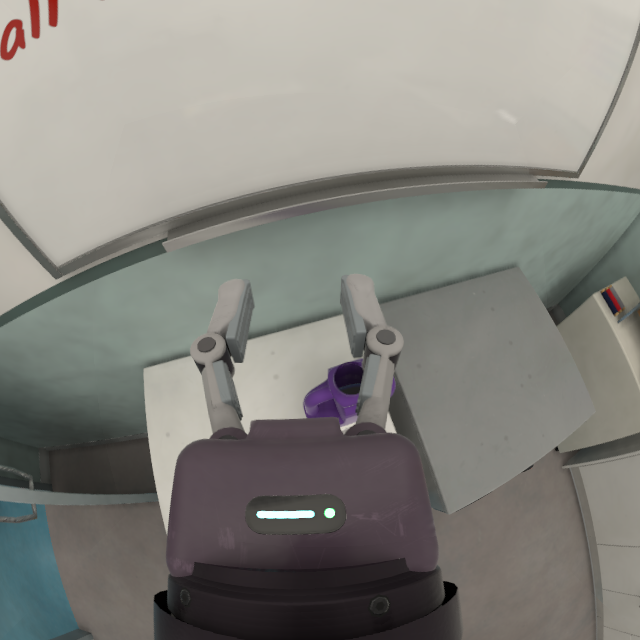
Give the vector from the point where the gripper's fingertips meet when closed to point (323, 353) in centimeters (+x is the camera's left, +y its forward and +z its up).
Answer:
(-1.8, 59.0, -8.9)

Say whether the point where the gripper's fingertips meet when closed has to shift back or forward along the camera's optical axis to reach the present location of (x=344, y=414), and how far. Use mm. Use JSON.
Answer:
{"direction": "forward", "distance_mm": 330}

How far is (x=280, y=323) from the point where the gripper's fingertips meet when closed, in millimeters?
619

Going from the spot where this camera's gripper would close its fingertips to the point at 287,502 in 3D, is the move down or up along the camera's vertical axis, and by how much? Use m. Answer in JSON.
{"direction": "down", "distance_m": 0.041}

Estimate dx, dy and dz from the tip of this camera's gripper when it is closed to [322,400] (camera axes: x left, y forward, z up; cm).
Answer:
(-1.4, 32.1, -13.3)

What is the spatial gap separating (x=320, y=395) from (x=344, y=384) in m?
0.19

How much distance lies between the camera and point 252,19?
0.17m

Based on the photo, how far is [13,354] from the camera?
0.45 m

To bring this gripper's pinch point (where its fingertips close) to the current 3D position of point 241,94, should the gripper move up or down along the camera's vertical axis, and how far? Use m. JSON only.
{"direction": "up", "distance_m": 0.247}

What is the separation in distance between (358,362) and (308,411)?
128 millimetres

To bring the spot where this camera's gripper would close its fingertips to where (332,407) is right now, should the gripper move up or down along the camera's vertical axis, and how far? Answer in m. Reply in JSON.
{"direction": "down", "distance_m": 0.167}

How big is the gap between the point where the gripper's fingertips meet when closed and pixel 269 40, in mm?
300

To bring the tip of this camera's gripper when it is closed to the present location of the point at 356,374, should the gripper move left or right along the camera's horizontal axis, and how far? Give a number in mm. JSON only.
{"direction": "right", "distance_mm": 84}

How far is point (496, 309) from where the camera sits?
759 millimetres

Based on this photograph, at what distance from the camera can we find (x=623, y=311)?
843mm

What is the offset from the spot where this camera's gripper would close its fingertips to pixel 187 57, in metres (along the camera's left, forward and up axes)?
(0.127, 0.068, 0.264)

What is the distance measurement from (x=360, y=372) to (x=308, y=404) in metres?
0.16

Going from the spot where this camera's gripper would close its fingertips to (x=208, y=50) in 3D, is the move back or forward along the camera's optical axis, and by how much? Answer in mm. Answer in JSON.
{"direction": "forward", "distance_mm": 69}

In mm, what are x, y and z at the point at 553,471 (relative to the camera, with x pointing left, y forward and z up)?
(-1424, 1181, -924)

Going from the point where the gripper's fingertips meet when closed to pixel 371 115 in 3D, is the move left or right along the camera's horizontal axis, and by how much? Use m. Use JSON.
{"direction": "right", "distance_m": 0.078}
